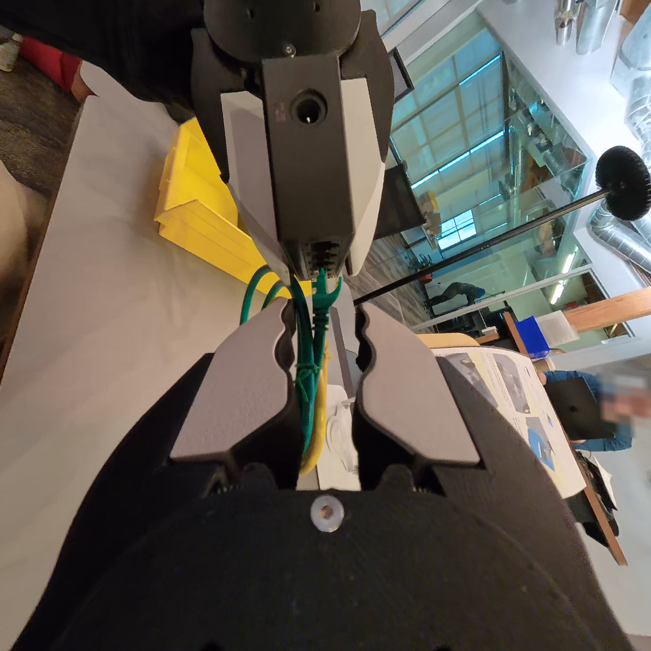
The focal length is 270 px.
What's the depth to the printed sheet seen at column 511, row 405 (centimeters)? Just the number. 53.5
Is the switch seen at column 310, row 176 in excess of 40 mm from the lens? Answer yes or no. yes
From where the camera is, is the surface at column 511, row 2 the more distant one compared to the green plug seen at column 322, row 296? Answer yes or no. yes
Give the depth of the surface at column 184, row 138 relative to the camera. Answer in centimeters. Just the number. 43.1
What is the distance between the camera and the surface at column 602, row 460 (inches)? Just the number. 130.9
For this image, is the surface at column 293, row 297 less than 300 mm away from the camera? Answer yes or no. yes
